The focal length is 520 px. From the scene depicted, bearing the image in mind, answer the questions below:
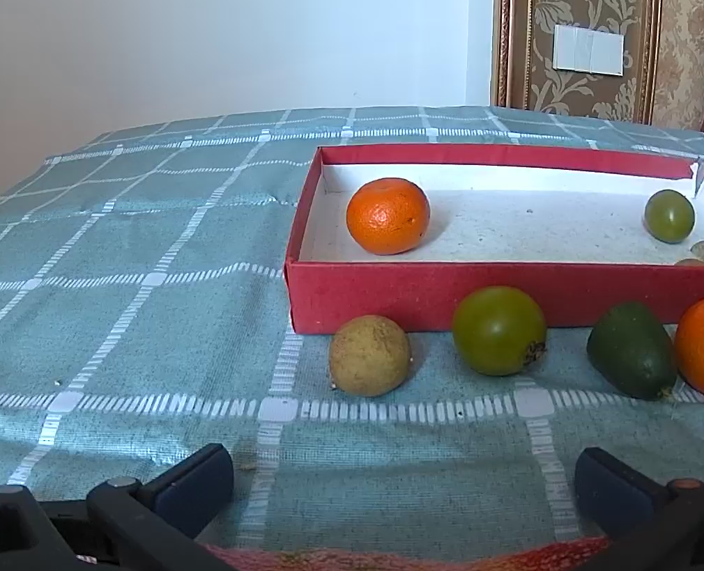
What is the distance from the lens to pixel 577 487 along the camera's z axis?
0.413 feet

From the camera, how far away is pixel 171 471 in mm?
114

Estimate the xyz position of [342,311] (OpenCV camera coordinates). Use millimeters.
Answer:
(-4, 10, 209)

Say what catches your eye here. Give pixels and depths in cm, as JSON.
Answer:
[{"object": "small green fruit", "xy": [670, 216], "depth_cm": 27.8}]

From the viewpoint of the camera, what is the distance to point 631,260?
0.271 metres

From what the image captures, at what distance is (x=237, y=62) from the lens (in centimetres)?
83.7

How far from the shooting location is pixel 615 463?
111 millimetres

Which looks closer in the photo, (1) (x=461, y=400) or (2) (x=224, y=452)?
(2) (x=224, y=452)

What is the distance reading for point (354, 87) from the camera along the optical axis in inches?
35.43

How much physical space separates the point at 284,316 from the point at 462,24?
0.861 m

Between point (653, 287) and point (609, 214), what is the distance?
0.151 metres

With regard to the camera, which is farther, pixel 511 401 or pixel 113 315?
pixel 113 315

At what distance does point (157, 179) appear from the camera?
0.433m

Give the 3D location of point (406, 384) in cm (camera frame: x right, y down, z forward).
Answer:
(2.0, 3.6, 18.7)

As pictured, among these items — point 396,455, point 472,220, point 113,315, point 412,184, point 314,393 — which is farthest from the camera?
point 472,220

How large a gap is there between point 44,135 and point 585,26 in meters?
1.028

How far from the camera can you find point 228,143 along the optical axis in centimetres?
54.0

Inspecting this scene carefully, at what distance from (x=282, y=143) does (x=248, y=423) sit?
40.3 cm
